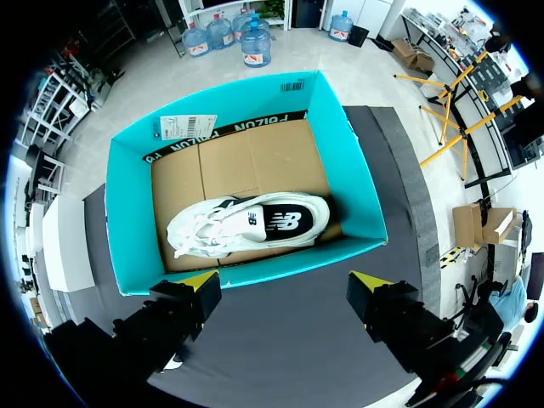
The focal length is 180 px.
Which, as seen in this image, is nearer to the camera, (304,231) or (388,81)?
(304,231)

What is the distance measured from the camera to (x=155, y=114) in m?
0.210

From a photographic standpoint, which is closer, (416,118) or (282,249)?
(282,249)

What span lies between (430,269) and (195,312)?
21.05 inches

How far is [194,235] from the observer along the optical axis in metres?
0.243

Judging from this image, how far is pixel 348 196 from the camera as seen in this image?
274 millimetres

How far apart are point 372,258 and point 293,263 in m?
0.221

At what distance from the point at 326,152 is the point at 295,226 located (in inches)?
5.85

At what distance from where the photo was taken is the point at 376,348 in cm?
31.2

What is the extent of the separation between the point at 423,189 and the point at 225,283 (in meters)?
0.499

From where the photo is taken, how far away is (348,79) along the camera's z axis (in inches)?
51.83

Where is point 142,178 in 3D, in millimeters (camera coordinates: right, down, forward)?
(-316, -69, 299)

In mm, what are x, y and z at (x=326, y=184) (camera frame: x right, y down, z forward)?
(84, -49, 351)

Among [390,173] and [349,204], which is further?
[390,173]

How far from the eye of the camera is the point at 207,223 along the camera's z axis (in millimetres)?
253

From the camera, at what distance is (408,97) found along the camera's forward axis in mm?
1330

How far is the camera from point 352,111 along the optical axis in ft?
1.282

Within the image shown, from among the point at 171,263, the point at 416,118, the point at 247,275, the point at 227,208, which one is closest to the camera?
the point at 247,275

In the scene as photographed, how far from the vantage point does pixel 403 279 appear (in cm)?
34.0

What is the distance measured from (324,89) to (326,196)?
202 mm

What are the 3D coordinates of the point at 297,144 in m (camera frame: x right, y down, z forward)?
(0.028, -0.138, 0.361)

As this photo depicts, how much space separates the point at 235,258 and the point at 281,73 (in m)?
0.338

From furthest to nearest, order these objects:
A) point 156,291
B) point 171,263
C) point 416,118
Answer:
point 416,118, point 171,263, point 156,291
